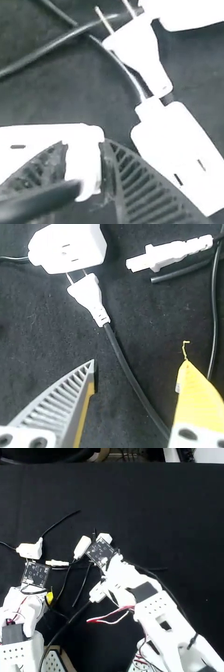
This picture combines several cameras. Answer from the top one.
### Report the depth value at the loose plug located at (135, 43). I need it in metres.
~0.161 metres

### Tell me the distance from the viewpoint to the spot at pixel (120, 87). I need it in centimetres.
~17.4 centimetres

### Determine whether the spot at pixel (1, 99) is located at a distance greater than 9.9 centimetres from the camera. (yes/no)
yes

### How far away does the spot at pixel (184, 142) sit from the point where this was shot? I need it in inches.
~6.1 inches

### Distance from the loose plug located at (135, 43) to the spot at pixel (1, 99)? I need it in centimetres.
~6.8 centimetres

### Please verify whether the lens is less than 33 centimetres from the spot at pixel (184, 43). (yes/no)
yes

